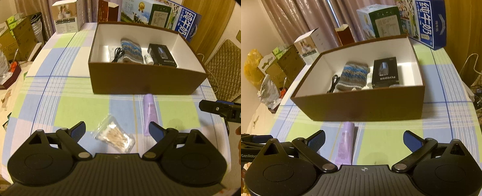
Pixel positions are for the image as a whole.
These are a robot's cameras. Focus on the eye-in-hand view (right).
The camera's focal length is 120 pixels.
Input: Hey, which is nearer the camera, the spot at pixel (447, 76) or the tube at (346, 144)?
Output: The tube at (346, 144)
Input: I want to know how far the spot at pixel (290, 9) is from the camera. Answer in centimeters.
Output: 110.4 cm
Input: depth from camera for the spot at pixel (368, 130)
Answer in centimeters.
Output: 30.3 cm
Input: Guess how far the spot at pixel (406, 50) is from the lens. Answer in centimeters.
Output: 38.3 cm
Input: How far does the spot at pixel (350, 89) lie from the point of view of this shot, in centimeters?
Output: 38.3 cm
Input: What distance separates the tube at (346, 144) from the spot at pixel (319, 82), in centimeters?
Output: 26.6 cm
